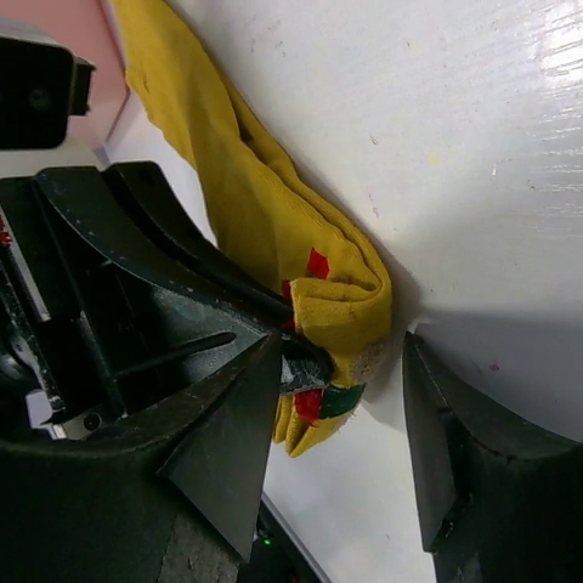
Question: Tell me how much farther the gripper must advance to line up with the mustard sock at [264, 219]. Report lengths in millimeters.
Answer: The mustard sock at [264, 219]: 53 millimetres.

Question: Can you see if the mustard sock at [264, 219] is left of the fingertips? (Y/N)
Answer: Y.

